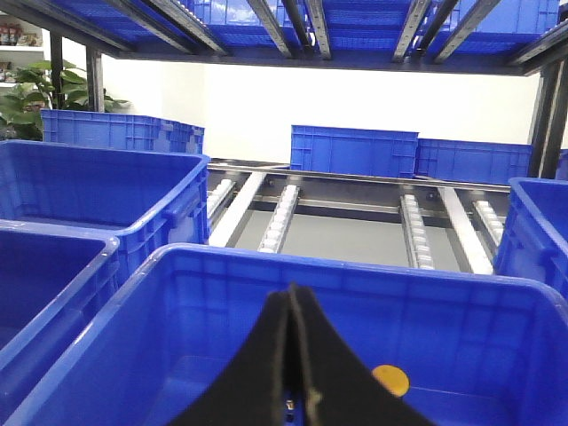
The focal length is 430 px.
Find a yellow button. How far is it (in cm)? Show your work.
Location: (391, 376)
Opposite edges: (380, 366), (406, 390)
Size in the image = sqrt((406 - 380)**2 + (390 - 366)**2) = 35 px
Actual size ~ 3.3 cm
Distance from the camera = focal length * actual size / size in the image = 430 * 3.3 / 35 = 40.5 cm
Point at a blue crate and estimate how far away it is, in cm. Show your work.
Location: (332, 150)
Opposite edges: (291, 148), (415, 155)
Size in the image = sqrt((415 - 291)**2 + (155 - 148)**2) = 124 px
Actual size ~ 40.1 cm
Distance from the camera = focal length * actual size / size in the image = 430 * 40.1 / 124 = 139.1 cm
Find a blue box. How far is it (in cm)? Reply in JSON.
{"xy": [477, 342], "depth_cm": 47.6}
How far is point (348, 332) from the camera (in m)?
0.499
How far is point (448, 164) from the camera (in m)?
1.643
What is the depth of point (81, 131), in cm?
155.0
